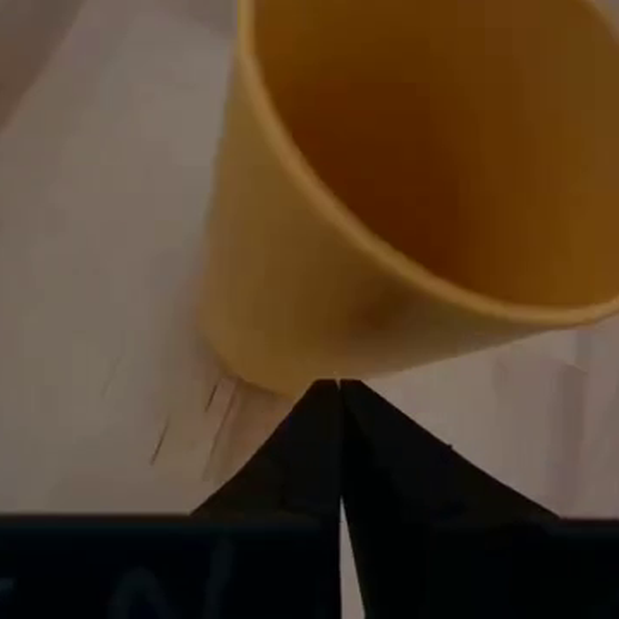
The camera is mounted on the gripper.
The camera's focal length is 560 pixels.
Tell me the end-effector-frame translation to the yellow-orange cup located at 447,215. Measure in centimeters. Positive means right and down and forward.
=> (+3.2, -2.9, +5.9)
